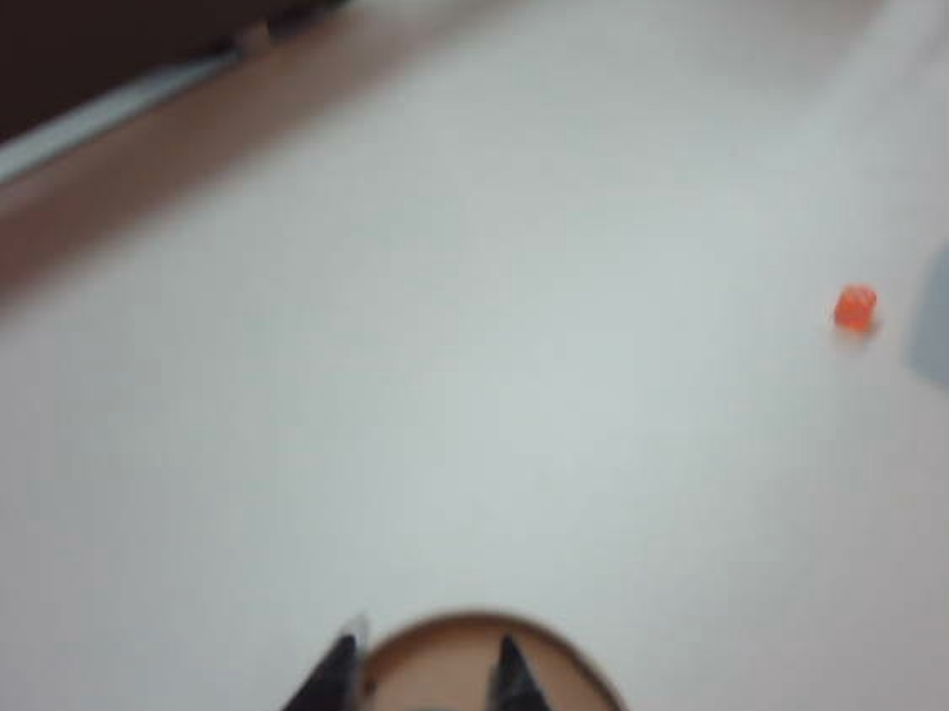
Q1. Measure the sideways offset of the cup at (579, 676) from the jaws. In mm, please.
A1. It comes to 21 millimeters right.

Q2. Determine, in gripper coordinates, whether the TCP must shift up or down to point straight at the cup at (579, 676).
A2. Go down.

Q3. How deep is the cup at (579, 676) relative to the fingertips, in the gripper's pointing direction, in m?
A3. Still 0.016 meters.

